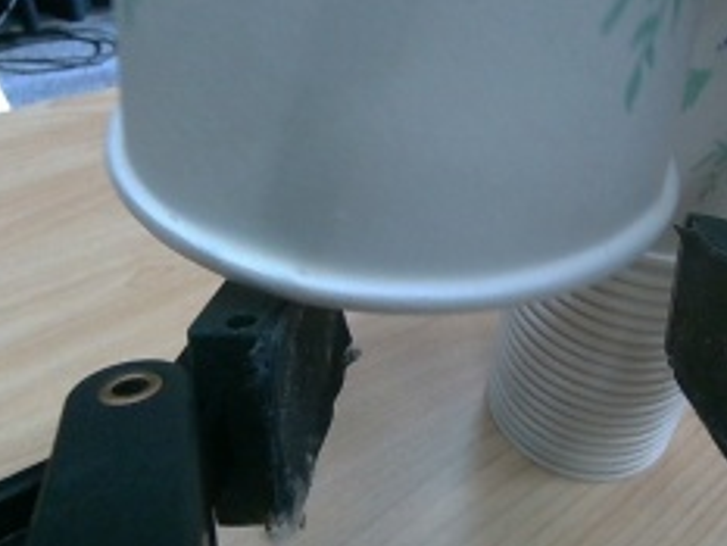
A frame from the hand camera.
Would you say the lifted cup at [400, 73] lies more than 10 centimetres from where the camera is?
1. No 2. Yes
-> 1. No
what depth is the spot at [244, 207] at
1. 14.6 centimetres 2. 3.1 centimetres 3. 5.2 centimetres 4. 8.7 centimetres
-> 4. 8.7 centimetres
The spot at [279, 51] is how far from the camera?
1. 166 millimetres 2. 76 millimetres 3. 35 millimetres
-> 2. 76 millimetres
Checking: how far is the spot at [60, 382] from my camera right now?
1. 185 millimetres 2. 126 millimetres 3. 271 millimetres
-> 3. 271 millimetres
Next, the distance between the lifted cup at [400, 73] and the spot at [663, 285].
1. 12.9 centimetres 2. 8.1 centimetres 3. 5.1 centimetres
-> 1. 12.9 centimetres
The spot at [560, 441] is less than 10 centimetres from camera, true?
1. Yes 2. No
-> 2. No
